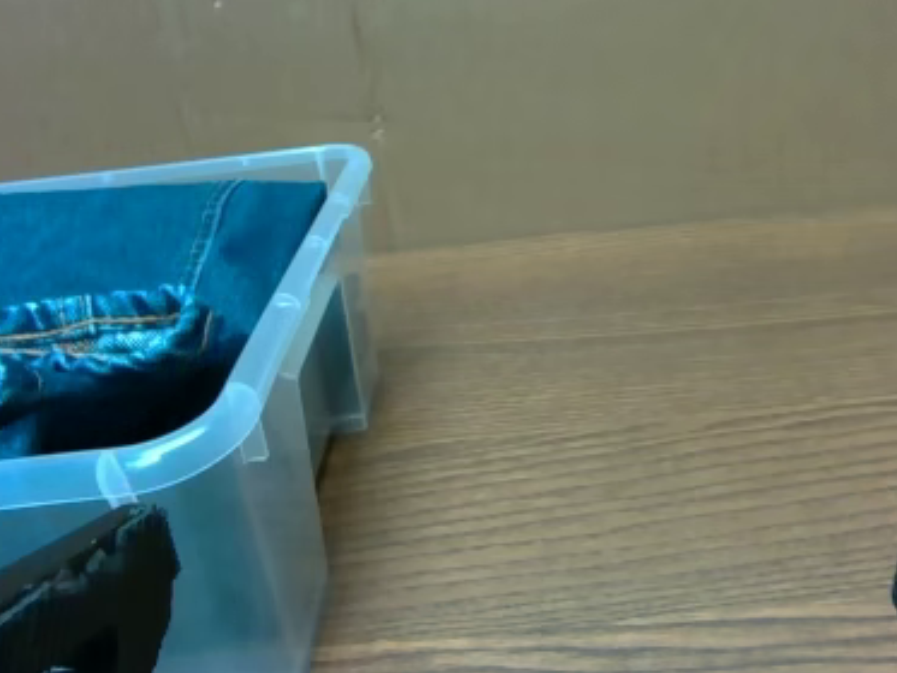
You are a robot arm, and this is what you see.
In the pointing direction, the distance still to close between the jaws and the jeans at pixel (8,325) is 16.5 centimetres.
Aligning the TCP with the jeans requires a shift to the left.
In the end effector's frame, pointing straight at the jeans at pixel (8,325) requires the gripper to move down.
